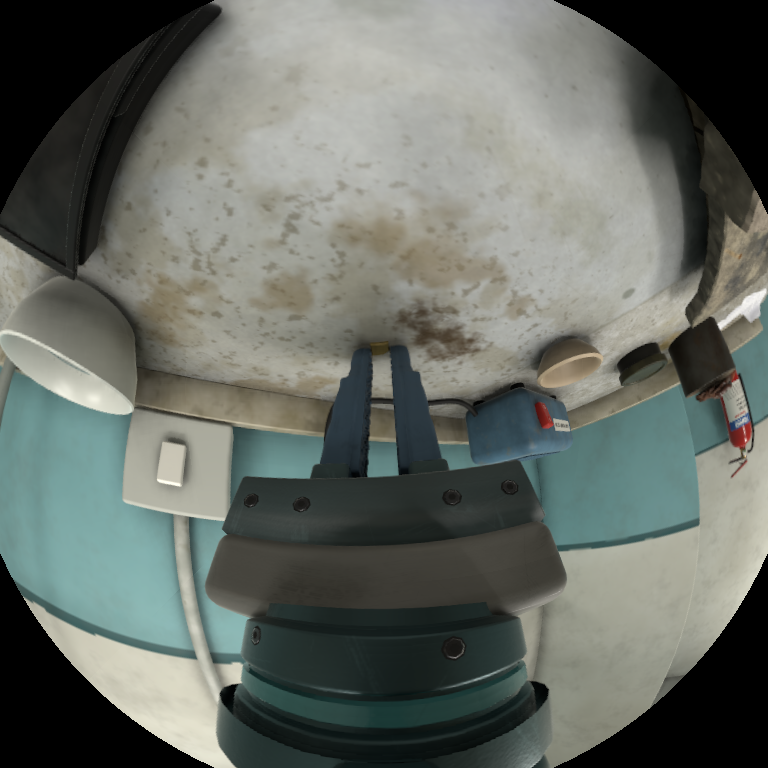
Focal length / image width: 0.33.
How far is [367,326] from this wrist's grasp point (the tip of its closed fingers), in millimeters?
30

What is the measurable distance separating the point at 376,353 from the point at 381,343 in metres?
0.011

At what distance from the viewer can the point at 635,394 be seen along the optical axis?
10.37 inches

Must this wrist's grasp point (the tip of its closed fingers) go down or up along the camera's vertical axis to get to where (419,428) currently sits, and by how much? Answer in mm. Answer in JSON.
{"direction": "down", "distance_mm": 34}

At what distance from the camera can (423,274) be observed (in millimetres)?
107

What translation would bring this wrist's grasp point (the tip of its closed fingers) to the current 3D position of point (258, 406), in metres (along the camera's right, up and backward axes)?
(-0.111, -0.037, -0.040)

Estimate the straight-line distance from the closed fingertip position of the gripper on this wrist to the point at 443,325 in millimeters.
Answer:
47

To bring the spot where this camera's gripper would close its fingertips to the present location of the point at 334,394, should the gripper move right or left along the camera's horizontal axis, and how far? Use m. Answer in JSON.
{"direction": "left", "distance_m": 0.045}

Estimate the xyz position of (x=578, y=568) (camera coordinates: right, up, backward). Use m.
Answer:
(0.423, -0.401, -0.327)

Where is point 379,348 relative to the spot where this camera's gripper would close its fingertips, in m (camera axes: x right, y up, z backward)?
(-0.001, 0.006, 0.006)

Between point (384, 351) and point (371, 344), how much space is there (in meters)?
0.012

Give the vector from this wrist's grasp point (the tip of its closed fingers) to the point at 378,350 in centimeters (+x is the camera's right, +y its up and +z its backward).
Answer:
(-0.2, 0.5, 0.4)

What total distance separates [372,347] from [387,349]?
10 millimetres

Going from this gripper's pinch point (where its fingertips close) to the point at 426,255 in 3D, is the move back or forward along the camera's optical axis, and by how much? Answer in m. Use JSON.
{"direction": "back", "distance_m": 0.070}

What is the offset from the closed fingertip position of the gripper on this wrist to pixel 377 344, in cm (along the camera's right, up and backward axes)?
(-0.2, 0.8, 1.0)

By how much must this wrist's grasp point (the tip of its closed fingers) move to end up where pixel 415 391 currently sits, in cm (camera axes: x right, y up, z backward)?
(1.6, -2.1, 5.4)

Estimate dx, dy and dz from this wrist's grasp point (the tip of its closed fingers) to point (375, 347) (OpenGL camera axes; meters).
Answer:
(-0.004, 0.006, 0.007)

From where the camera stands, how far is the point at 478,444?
24.9cm

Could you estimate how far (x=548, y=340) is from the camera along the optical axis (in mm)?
161

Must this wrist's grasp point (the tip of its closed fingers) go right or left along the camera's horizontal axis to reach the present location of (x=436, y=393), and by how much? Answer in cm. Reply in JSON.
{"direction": "right", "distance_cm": 5.4}
